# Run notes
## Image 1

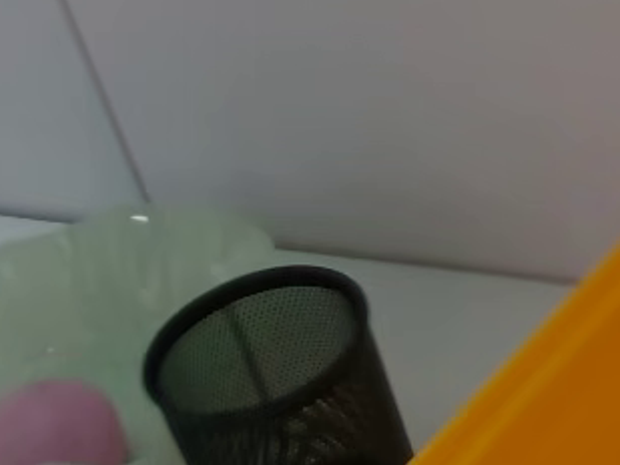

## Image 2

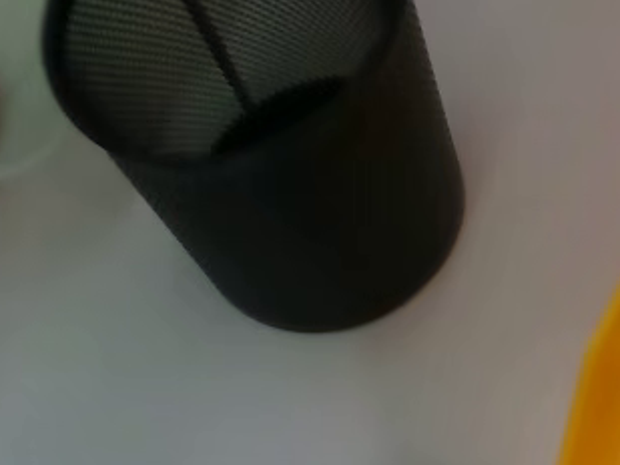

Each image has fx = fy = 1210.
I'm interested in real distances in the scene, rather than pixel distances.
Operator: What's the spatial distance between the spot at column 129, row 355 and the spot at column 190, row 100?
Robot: 7.5 cm.
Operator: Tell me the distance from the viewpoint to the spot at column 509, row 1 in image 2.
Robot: 37.2 cm.
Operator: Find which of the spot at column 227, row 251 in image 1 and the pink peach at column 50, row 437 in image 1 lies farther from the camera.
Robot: The spot at column 227, row 251 in image 1.
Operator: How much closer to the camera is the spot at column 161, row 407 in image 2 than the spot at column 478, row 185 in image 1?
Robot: 23.1 cm.
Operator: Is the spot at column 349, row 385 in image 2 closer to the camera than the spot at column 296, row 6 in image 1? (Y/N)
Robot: Y.
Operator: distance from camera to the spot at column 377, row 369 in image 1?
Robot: 41.9 cm.
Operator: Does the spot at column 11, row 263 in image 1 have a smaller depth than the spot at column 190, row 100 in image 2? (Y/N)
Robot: N.
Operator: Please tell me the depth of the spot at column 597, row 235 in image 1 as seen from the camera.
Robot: 54.8 cm.
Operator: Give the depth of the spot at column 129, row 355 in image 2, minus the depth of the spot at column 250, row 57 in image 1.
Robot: -25.4 cm.
